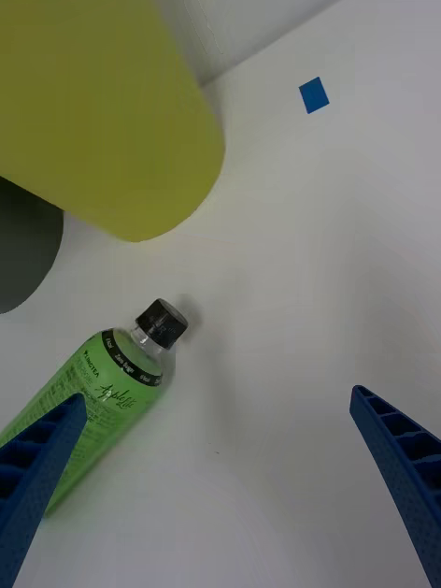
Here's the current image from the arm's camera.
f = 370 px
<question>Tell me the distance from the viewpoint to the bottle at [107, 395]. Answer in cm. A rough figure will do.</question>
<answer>23 cm, roughly.</answer>
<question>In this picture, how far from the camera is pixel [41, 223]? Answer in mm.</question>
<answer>The camera is 396 mm from pixel [41, 223].</answer>
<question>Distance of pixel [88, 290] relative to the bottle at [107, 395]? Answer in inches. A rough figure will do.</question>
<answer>Approximately 6 in.</answer>
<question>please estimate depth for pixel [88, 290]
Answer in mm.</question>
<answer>It's about 361 mm away.</answer>
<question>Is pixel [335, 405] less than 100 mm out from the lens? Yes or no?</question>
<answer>no</answer>
